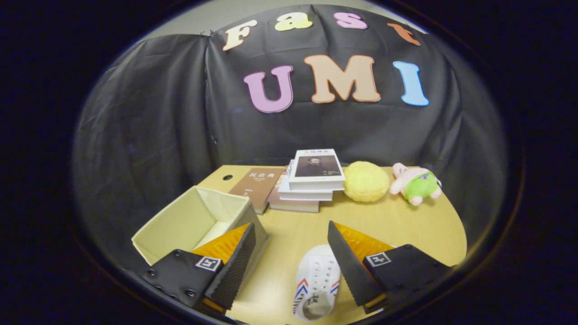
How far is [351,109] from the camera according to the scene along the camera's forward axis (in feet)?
2.137

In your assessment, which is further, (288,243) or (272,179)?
(272,179)

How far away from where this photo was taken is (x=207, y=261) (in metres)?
0.063

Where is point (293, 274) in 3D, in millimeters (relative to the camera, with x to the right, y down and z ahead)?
(3, 275, 252)

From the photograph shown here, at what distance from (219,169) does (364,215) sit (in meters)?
0.781

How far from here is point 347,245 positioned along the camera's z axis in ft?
0.307

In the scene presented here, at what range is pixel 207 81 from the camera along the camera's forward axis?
0.707 m

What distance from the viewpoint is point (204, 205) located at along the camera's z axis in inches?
13.71

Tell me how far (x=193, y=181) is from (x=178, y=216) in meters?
0.677

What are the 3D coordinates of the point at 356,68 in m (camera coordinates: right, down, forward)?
(0.319, -0.567, 0.516)

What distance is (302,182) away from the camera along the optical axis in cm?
42.1

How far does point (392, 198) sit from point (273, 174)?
0.485 m

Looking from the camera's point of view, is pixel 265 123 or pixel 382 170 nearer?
pixel 382 170

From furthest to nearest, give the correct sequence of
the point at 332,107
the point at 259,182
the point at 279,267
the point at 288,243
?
the point at 332,107, the point at 259,182, the point at 288,243, the point at 279,267

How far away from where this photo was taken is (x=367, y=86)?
0.557m

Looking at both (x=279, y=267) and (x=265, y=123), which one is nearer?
(x=279, y=267)

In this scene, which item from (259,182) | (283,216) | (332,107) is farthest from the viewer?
(332,107)

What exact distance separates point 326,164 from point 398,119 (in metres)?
0.522

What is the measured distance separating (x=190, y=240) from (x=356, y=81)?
3.188 ft

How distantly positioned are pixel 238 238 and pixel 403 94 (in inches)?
35.02

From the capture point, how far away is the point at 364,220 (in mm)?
379

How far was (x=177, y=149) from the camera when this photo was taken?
703 mm

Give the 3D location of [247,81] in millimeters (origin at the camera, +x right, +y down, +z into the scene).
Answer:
(-260, -576, 694)
